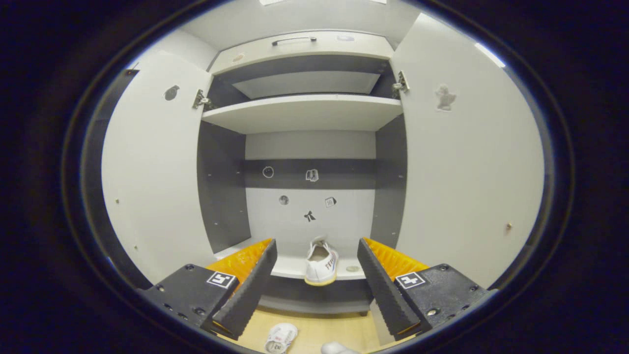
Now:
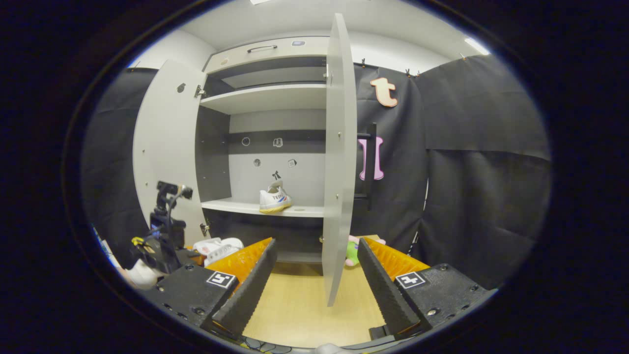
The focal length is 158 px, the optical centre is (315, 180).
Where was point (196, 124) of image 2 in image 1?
[198, 146]
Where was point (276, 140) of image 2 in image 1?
[309, 172]
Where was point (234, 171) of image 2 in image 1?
[254, 209]
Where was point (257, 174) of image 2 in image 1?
[284, 215]
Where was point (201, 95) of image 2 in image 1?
[204, 105]
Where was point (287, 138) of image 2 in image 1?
[324, 170]
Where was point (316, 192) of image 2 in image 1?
[359, 236]
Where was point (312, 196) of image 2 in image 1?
[354, 240]
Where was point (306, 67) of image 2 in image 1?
[355, 73]
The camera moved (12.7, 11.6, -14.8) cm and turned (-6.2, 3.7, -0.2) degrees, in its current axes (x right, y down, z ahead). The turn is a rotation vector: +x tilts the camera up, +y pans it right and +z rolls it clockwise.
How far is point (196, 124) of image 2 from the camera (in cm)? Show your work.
Match in image 1: (198, 146)
Lens distortion: too large to triangulate
Depth ≈ 41.9 cm
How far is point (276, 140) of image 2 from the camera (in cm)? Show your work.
Match in image 1: (309, 172)
Lens distortion: too large to triangulate
Depth ≈ 69.0 cm
